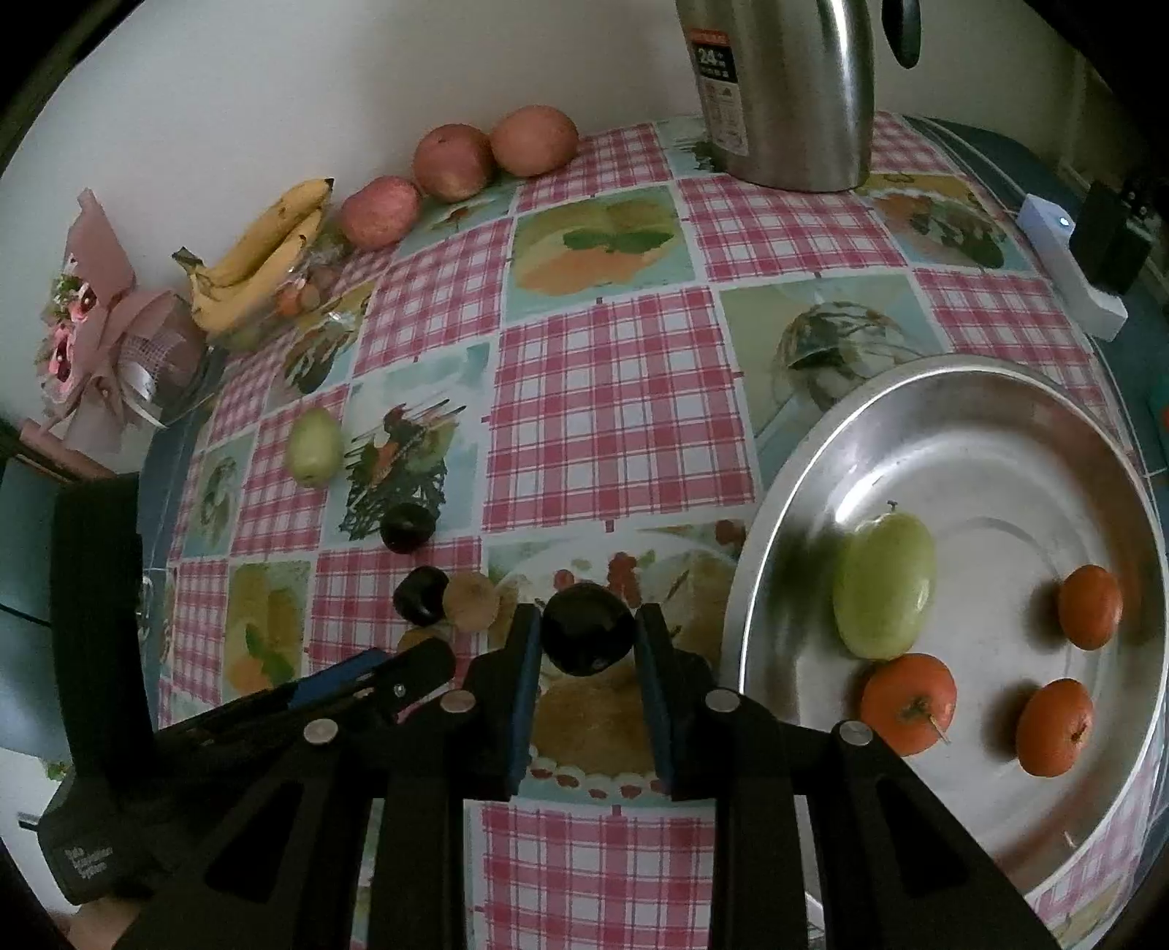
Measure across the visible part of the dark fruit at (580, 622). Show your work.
Actual size ≈ 2.6 cm
Endpoints: (557, 592), (612, 664)
Apparent size = sqrt((612 - 557)^2 + (664 - 592)^2) = 91 px
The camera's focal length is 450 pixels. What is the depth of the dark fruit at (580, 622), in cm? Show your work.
Distance = focal length * actual size / apparent size = 450 * 2.6 / 91 = 12.9 cm
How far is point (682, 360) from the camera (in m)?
0.205
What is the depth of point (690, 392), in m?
0.198
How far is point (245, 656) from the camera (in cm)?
23.9
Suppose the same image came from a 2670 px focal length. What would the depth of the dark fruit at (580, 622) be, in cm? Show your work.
Distance = focal length * actual size / apparent size = 2670 * 2.6 / 91 = 76.3 cm
